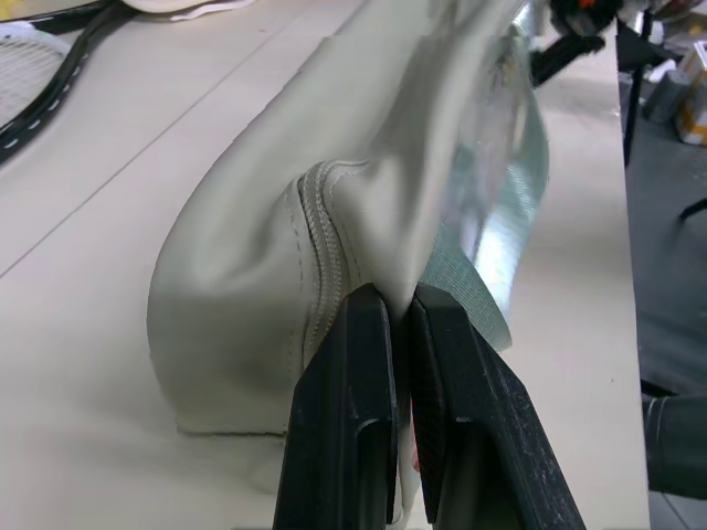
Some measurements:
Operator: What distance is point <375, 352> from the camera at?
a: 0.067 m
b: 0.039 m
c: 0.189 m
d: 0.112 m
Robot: a: 0.067 m
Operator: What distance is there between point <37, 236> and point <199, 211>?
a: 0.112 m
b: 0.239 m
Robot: b: 0.239 m
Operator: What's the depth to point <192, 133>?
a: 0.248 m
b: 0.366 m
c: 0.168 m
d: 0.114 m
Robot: b: 0.366 m
